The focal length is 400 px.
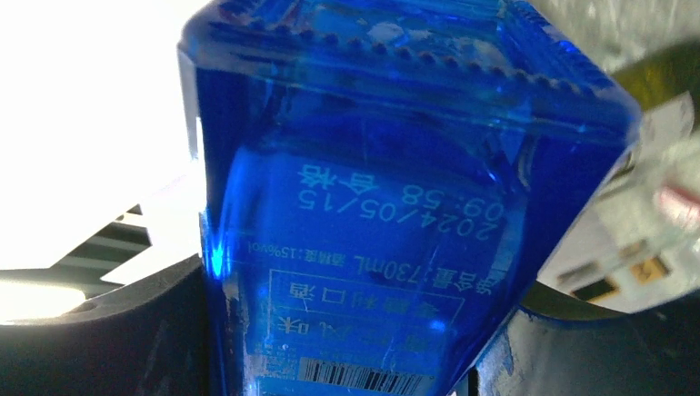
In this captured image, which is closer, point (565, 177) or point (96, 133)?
point (565, 177)

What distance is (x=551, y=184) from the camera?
0.196 ft

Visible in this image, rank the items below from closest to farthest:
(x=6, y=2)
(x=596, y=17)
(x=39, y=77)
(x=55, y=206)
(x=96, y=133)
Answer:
(x=596, y=17) → (x=6, y=2) → (x=39, y=77) → (x=96, y=133) → (x=55, y=206)

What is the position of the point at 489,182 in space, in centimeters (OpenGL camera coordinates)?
(2.1, 0.2, -6.0)

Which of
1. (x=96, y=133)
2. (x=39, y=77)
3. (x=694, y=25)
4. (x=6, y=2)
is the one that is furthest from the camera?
(x=96, y=133)

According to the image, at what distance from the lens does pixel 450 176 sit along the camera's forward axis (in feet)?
0.195

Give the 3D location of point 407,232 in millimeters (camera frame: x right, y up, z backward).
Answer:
(9, -6, -64)

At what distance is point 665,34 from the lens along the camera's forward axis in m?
0.309

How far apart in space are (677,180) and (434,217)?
45.4 cm

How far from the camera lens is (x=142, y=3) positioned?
51.9 cm

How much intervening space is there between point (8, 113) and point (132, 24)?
0.253 m

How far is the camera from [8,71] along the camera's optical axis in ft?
1.803

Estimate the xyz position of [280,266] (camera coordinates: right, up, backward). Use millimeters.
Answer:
(-12, -12, -69)

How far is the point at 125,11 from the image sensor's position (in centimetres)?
52.2

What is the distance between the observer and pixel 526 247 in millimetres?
65

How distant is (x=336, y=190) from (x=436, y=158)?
1.6 centimetres

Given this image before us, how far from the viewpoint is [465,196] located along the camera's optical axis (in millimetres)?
61

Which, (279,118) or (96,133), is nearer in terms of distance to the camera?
(279,118)

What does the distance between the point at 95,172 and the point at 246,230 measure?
0.854m

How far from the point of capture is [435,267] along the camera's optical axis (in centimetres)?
6.8

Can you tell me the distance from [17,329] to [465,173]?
5.4 cm

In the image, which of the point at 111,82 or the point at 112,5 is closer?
the point at 112,5

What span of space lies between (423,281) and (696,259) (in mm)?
490
